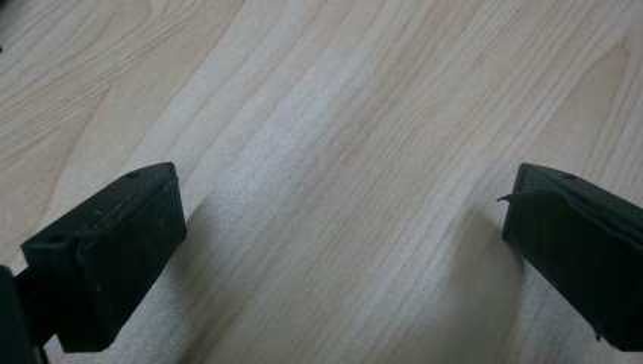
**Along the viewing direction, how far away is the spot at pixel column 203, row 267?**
Looks like 0.092 m.

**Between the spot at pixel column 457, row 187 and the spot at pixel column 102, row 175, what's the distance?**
Just about 0.110 m.

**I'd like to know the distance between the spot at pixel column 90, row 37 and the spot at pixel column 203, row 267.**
My estimate is 0.102 m.

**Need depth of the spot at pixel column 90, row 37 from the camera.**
The camera is 0.124 m from the spot at pixel column 90, row 37.

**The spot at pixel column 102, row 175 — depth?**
Its depth is about 0.102 m.

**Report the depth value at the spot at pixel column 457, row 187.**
0.102 m or so.

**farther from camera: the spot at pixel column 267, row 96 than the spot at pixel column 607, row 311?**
yes

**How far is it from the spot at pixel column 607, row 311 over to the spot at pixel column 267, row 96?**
Close to 0.104 m.

